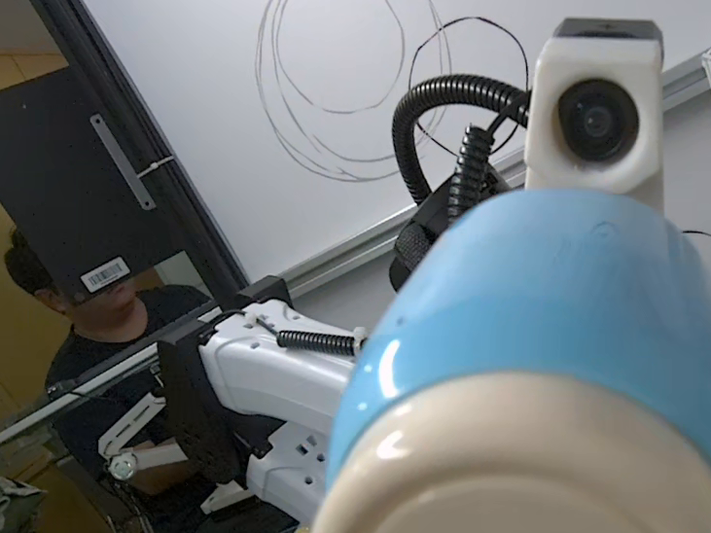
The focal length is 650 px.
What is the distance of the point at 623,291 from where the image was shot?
73 mm

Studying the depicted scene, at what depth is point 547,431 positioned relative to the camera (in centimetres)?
5.8

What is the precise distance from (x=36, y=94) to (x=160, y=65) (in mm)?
211

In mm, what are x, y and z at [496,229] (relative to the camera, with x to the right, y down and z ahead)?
(20, -5, 92)

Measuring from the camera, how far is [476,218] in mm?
100

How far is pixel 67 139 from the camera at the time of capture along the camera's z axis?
909mm

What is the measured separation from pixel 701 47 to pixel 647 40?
0.484 meters

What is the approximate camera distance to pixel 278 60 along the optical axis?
72.0 centimetres

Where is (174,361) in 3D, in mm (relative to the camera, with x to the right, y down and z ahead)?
(-109, 61, 462)

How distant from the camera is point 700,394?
0.062 meters

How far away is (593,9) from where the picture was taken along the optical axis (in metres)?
0.593

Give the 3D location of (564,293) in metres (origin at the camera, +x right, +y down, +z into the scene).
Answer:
(0.024, 0.003, 0.071)

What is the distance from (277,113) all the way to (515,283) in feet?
2.228

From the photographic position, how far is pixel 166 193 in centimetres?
78.3

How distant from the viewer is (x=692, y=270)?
89 mm
